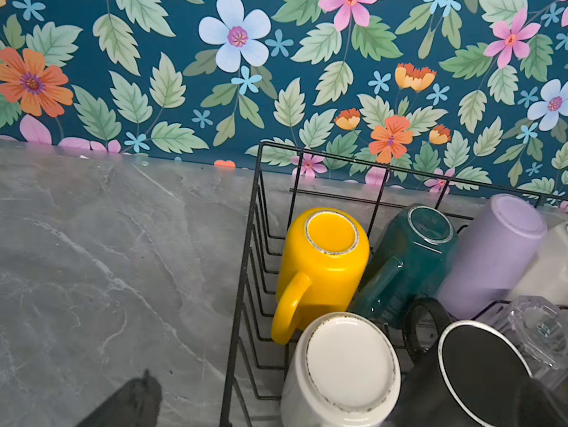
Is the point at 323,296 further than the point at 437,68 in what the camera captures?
No

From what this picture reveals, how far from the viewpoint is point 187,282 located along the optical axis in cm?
43.3

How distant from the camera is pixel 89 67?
49.7cm

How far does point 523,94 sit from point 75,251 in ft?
2.09

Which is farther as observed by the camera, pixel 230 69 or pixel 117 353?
pixel 230 69

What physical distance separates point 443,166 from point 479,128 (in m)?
0.08

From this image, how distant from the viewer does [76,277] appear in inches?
16.53

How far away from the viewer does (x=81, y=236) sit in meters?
0.45

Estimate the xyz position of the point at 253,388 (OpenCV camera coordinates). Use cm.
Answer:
(-2.4, 14.7, 35.2)

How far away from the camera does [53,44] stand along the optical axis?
1.571 feet

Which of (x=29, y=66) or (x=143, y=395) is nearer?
(x=143, y=395)

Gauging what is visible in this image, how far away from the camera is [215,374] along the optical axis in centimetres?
37.1

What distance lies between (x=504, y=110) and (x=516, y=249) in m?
0.30

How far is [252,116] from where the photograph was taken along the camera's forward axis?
543 mm

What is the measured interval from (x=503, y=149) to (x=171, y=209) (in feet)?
1.77

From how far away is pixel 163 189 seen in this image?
521mm

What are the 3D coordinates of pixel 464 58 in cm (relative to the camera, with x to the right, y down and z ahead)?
(25.9, -20.8, 48.4)

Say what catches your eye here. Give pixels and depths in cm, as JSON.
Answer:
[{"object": "white mug", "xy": [562, 270], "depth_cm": 36.2}]
